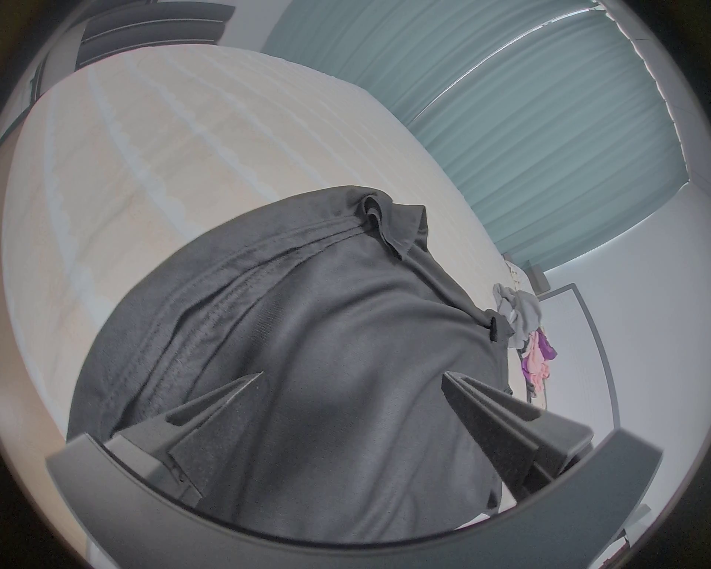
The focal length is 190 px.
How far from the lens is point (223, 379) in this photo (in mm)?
83

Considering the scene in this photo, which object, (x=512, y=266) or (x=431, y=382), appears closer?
(x=431, y=382)

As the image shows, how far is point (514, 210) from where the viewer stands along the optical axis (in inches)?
46.78

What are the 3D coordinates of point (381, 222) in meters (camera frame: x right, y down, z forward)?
(0.029, -0.066, 0.197)

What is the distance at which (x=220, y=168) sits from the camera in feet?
0.425

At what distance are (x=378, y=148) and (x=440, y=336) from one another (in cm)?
40.9

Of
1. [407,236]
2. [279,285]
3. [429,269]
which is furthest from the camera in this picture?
[429,269]

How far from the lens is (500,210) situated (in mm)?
1242

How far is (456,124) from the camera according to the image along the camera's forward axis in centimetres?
100.4

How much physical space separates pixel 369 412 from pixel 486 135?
1.683 m

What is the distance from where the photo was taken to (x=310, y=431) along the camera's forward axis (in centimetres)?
9.9

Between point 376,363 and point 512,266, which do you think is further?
point 512,266

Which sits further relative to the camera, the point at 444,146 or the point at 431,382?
the point at 444,146

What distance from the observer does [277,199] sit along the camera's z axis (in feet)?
0.517

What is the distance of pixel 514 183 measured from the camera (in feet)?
3.506

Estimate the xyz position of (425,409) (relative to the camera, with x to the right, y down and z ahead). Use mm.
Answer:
(71, 126, 166)

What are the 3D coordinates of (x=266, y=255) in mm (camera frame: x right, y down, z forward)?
(-62, -21, 126)

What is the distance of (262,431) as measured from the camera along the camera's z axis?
0.083 meters

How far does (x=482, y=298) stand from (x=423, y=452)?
39.6cm

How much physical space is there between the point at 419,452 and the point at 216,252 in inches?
9.24

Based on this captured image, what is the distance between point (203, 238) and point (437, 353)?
0.252 m

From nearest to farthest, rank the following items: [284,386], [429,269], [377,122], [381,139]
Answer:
[284,386] → [429,269] → [381,139] → [377,122]

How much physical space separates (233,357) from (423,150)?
1.140 metres
